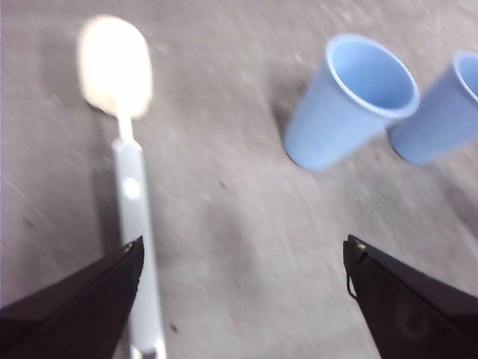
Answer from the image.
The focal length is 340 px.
What's the approach-axis offset to the brush handle at pixel (134, 218) from the fingertips, in mm? Format: JSON
Answer: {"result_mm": 103}
right shift needed to reach the brush handle at pixel (134, 218)? Format: JSON
Answer: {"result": false}
